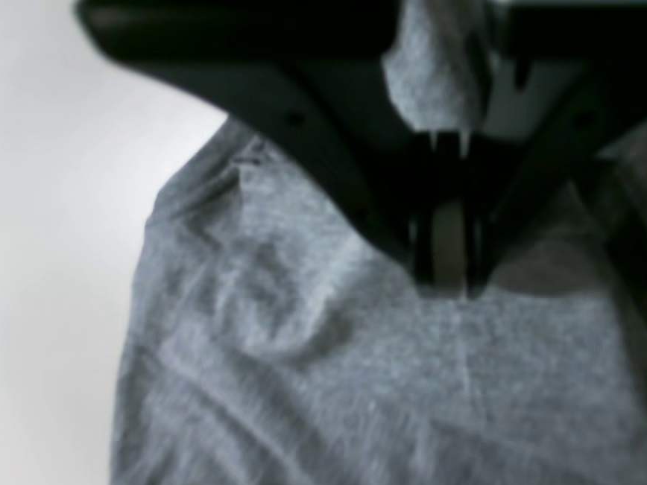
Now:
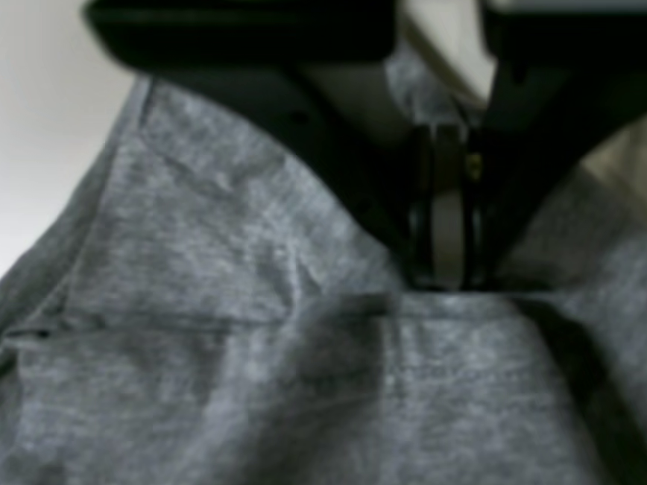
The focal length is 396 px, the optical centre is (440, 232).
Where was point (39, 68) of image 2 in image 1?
out of view
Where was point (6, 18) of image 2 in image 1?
out of view
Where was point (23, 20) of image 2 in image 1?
out of view
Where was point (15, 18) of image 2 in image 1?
out of view
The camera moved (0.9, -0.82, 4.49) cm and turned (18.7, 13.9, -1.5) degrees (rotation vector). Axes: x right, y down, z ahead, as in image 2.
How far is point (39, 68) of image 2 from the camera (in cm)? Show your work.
Same point in image 1: out of view, so can't triangulate
Depth ~ 14.4 cm
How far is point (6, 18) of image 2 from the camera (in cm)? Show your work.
Same point in image 1: out of view, so can't triangulate
Depth ~ 15.1 cm
